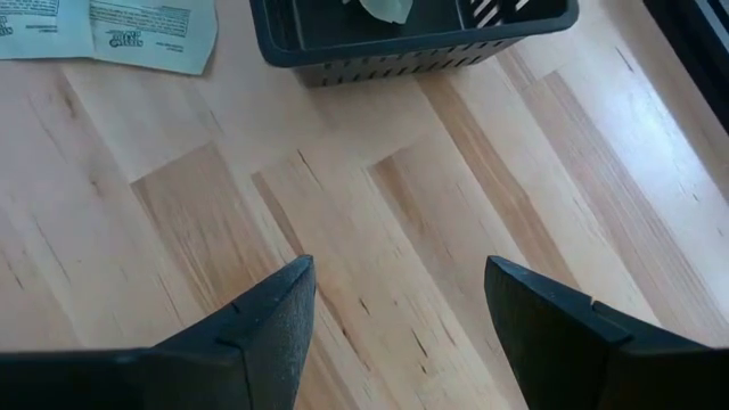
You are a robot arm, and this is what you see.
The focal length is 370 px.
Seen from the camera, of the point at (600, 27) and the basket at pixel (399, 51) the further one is the point at (600, 27).
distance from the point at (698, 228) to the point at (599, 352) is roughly 18.7 centimetres
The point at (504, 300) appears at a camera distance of 9.3 centimetres.
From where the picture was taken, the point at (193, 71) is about 16.2 centimetres away.
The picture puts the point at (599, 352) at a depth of 6.1 centimetres.
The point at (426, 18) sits 18.0 centimetres from the camera.
